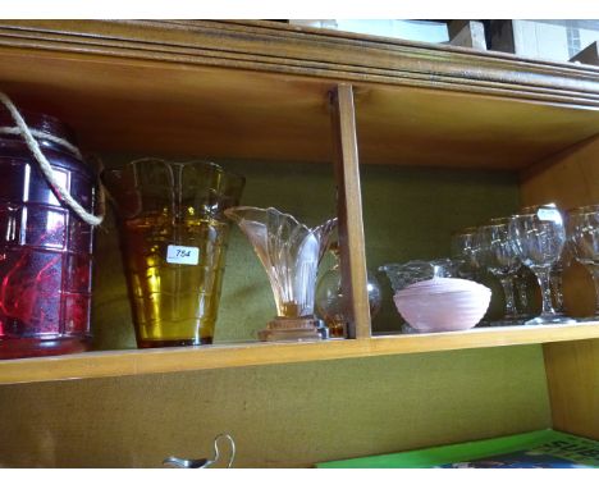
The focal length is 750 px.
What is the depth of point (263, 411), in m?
1.041
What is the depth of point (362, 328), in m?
0.828
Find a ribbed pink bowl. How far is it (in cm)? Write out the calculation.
Position in the image: (443, 306)
Endpoints: (397, 309), (489, 302)
Span in the image = √((489 − 397)² + (309 − 302)²) = 92 px
Real span ≈ 11.0 cm
Depth = focal length × real span / span in the image = 750 × 11.0 / 92 = 89.7 cm
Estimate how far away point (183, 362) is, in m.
0.780
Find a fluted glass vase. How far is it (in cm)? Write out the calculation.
Position in the image: (287, 266)
Endpoints: (271, 208), (303, 338)
Span in the image = √((303 − 271)² + (338 − 208)²) = 134 px
Real span ≈ 16.5 cm
Depth = focal length × real span / span in the image = 750 × 16.5 / 134 = 92.4 cm
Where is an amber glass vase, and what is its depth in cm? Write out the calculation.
Position in the image: (173, 245)
Endpoints: (170, 161), (175, 344)
Span in the image = √((175 − 170)² + (344 − 161)²) = 183 px
Real span ≈ 22.1 cm
Depth = focal length × real span / span in the image = 750 × 22.1 / 183 = 90.6 cm
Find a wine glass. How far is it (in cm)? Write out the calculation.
Position in the image: (540, 252)
Endpoints: (536, 209), (551, 323)
Span in the image = √((551 − 536)² + (323 − 209)²) = 115 px
Real span ≈ 15.7 cm
Depth = focal length × real span / span in the image = 750 × 15.7 / 115 = 102.4 cm
